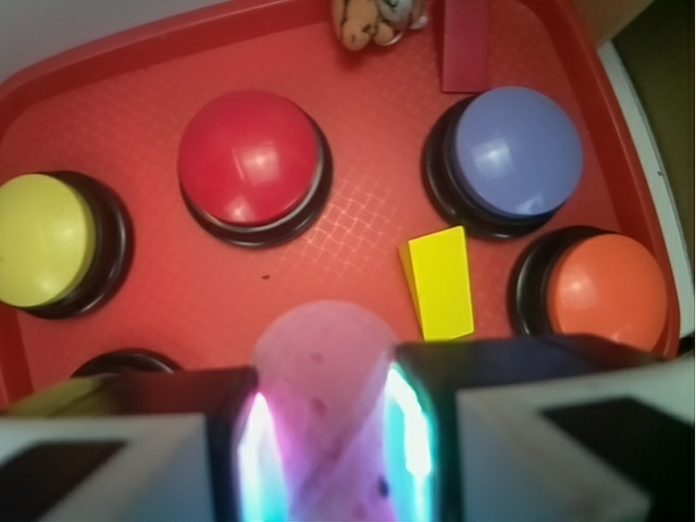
Pixel x=61, y=258 — depth?
Around 173mm
Distance of pixel x=85, y=102 from camera < 400mm? (Y/N)
Y
Range to pixel x=427, y=237?
Around 182mm
which is deeper pixel x=660, y=220 or pixel x=501, y=163
Pixel x=660, y=220
depth check: pixel x=547, y=297 beyond pixel x=392, y=38? (Y/N)
N
Distance from pixel x=501, y=163 to pixel x=392, y=38?
Around 103mm
How far is pixel x=61, y=258 located from pixel x=547, y=297?
Around 248mm
how far is pixel x=427, y=237 from pixel x=660, y=220 in real life
Around 185mm
